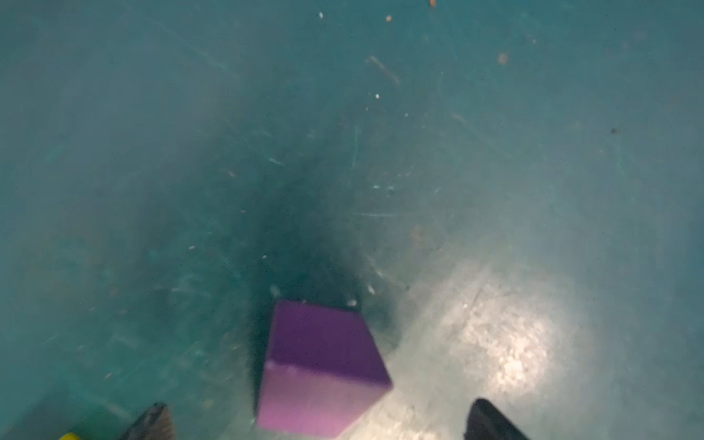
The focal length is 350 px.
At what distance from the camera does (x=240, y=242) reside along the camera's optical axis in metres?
0.11

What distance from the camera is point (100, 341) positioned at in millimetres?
103

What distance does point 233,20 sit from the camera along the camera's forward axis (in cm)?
10.3

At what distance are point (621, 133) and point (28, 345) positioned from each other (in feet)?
0.65

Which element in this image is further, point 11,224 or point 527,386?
point 527,386

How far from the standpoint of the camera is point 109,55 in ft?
0.32

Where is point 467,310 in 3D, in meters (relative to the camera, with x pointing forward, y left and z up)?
(0.122, -0.037, -0.028)

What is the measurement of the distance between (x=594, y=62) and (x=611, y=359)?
0.09m

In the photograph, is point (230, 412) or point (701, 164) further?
point (701, 164)

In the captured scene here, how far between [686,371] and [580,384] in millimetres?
38

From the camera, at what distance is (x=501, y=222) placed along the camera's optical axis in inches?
4.78

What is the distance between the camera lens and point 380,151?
0.11 meters

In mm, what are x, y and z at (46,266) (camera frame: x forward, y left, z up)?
(99, 95, -13)

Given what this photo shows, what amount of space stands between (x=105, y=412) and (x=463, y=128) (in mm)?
142

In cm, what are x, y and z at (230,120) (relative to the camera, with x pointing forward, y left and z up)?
(10.5, 3.8, 2.9)

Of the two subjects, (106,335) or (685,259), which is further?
(685,259)

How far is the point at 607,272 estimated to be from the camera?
0.13 meters

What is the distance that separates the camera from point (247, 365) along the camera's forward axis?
0.11 m

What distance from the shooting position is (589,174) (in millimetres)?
125

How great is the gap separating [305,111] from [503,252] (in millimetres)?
77

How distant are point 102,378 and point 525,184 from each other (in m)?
0.15
